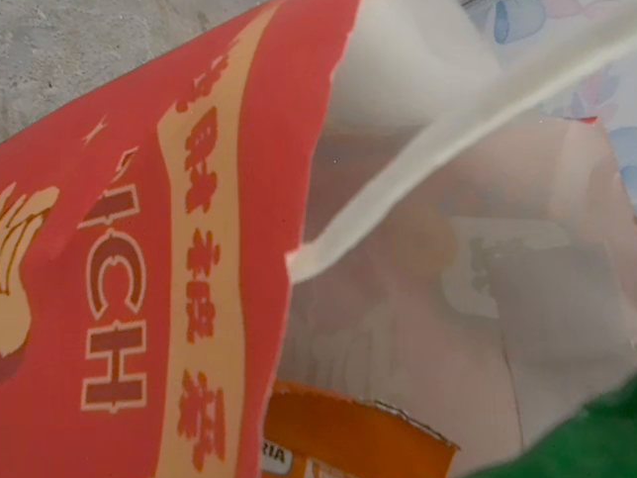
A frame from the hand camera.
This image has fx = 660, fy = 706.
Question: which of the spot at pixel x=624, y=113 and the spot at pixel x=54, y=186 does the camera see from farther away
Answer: Looking at the spot at pixel x=624, y=113 and the spot at pixel x=54, y=186, the one further back is the spot at pixel x=624, y=113.

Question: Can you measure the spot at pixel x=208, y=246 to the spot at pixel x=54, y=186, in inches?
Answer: The segment joining the spot at pixel x=208, y=246 and the spot at pixel x=54, y=186 has a length of 2.3 inches.

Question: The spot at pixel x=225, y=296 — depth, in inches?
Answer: Relative to the camera, the spot at pixel x=225, y=296 sits at a depth of 3.8 inches.

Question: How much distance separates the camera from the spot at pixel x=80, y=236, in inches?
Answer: The distance from the camera to the spot at pixel x=80, y=236 is 4.9 inches.

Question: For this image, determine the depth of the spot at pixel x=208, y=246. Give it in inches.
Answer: The camera sees the spot at pixel x=208, y=246 at a depth of 3.9 inches.

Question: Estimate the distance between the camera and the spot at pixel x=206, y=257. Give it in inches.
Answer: The estimated depth of the spot at pixel x=206, y=257 from the camera is 3.9 inches.

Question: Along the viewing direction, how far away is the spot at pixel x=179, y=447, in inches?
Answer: The z-distance from the camera to the spot at pixel x=179, y=447 is 3.7 inches.

